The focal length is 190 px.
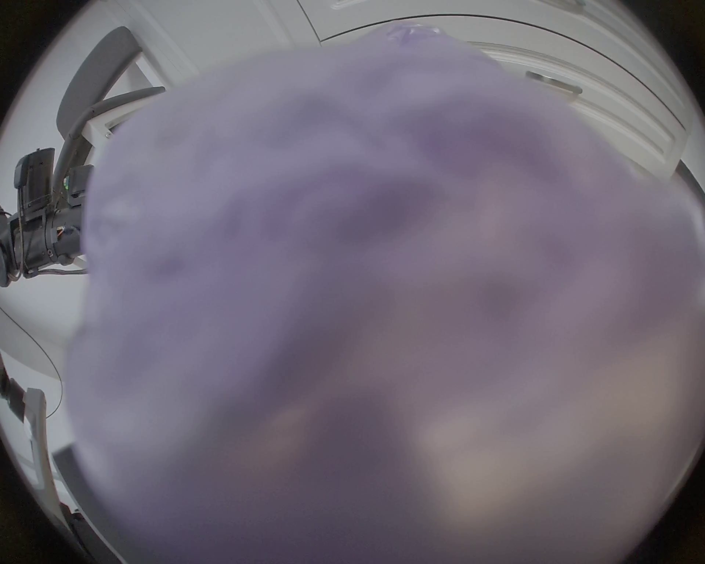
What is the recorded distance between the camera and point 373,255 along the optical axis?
0.331ft

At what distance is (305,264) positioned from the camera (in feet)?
0.341

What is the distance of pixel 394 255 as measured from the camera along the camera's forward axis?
0.100 m

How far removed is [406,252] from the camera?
99mm

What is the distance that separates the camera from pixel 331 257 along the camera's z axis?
0.338 ft

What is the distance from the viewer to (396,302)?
0.317 feet

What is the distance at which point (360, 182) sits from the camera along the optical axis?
0.109 meters

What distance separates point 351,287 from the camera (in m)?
0.101

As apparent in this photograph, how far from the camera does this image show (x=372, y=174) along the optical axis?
0.108 metres
